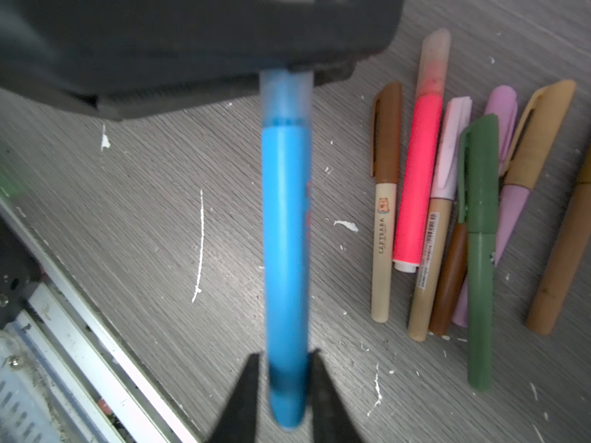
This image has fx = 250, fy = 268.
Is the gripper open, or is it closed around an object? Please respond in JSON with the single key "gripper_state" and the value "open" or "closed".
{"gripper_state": "closed"}
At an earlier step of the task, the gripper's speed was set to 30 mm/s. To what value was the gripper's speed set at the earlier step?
30 mm/s
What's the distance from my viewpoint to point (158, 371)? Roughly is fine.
187 mm.
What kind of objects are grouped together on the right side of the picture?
Pens and markers
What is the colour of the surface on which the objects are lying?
The surface is grey.
